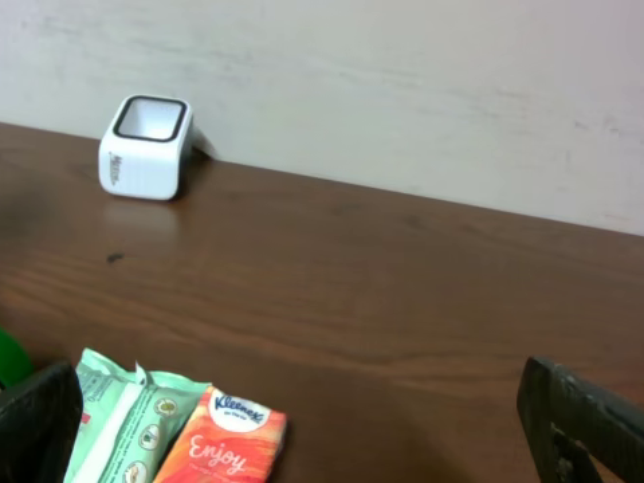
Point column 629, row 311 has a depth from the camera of 17.8 inches.
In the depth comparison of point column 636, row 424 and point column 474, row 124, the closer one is point column 636, row 424.
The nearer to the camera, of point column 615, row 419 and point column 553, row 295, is point column 615, row 419.
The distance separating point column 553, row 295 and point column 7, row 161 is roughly 25.1 inches.
